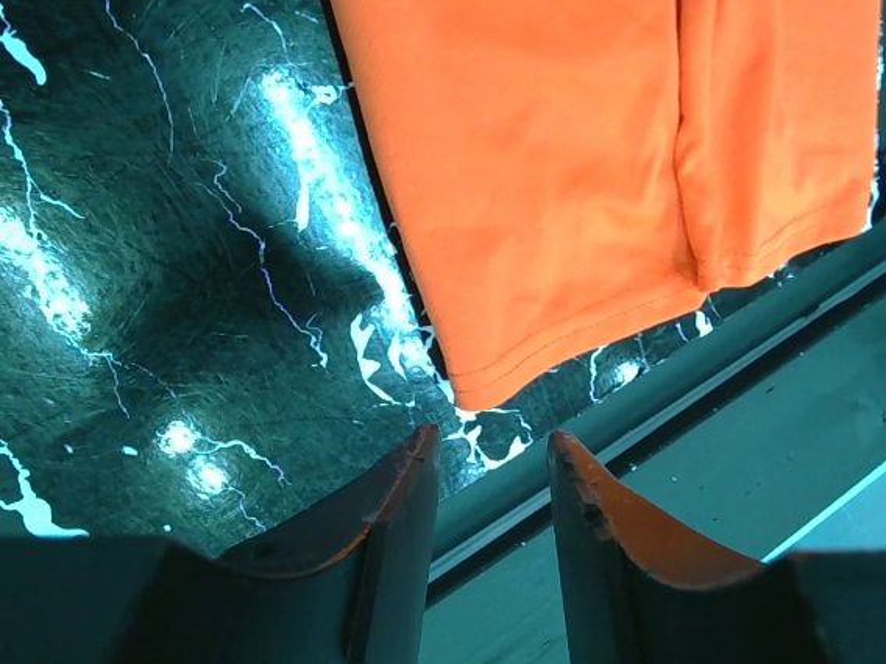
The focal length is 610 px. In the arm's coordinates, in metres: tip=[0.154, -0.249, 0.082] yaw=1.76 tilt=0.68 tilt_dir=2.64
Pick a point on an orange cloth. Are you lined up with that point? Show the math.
Orange cloth: at (601, 156)
Spot straight below the gripper: (398, 353)
Offset right in the image: about 0.075 m
Offset up in the image: about 0.065 m
Image right, in the arm's axes = (cos(yaw), sin(yaw)) = (cos(1.76), sin(1.76)) = (-0.188, 0.982)
Image up, in the arm's axes = (-sin(yaw), cos(yaw)) = (-0.982, -0.188)
Move = offset right * image right + offset up * image up = 0.075 * (-0.188, 0.982) + 0.065 * (-0.982, -0.188) = (-0.078, 0.061) m
New position = tip + move = (0.154, -0.249) + (-0.078, 0.061) = (0.076, -0.188) m
Distance to move = sqrt((-0.078)^2 + 0.061^2) = 0.099 m
Lined up (within 0.02 m)? 0.099 >= 0.02, so no
